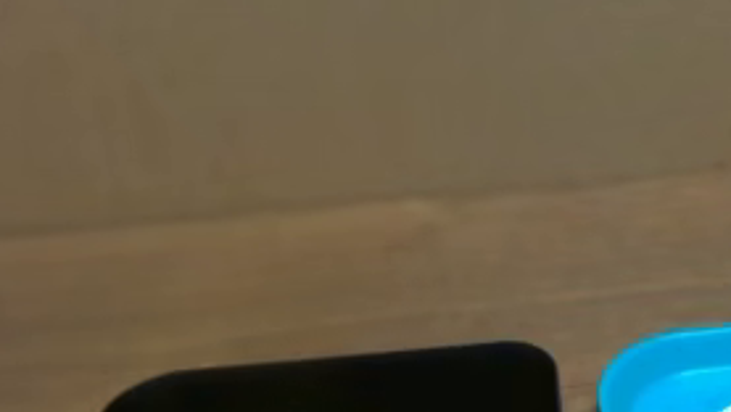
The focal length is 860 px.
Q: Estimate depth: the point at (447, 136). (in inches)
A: 24
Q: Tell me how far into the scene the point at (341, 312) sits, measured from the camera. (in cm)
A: 49
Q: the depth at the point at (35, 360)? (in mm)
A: 509
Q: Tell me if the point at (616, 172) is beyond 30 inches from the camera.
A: nope
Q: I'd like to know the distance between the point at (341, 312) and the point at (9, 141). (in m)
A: 0.30
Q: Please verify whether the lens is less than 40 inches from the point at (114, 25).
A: yep
